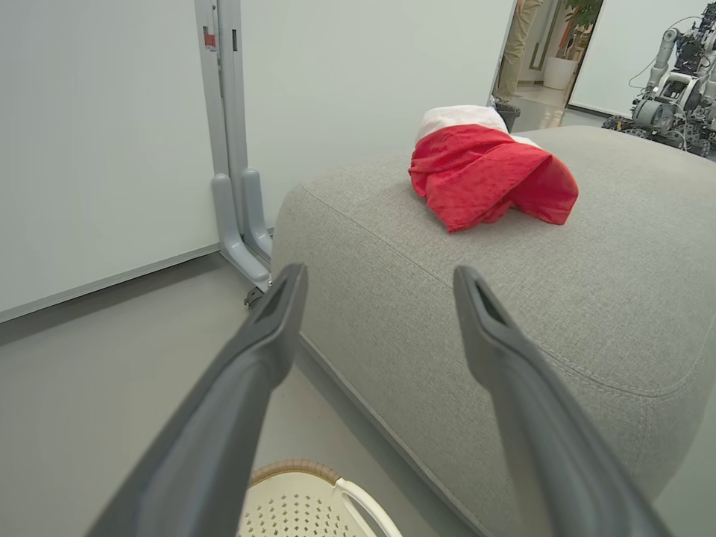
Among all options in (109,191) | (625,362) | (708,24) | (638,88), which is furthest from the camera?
(638,88)

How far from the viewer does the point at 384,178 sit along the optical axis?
49.9 centimetres

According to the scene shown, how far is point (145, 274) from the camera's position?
2.435ft

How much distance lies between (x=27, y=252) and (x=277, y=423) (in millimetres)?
486

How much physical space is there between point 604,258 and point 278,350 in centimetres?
40.2

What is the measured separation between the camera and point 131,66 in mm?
559

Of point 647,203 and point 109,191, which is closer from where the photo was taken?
point 647,203

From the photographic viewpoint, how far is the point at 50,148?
21.31 inches

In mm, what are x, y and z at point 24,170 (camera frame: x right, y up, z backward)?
(-495, 146, -532)

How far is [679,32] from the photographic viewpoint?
1905mm

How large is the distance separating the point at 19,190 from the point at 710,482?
3.818ft

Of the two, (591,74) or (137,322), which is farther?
(591,74)

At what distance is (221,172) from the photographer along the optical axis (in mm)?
746

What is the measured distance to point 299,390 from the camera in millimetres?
617

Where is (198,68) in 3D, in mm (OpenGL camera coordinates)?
(-279, 349, -627)

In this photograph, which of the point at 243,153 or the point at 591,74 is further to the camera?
the point at 591,74

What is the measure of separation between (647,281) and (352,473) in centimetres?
43.9

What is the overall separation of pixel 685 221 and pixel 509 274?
1.151 feet

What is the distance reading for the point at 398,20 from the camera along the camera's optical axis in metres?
0.856

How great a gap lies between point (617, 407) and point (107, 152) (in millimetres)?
753

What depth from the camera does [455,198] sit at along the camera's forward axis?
1.261 feet

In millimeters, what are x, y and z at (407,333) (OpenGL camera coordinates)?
(52, -67, -375)

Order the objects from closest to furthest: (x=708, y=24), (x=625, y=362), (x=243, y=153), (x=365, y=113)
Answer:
(x=625, y=362) → (x=243, y=153) → (x=365, y=113) → (x=708, y=24)
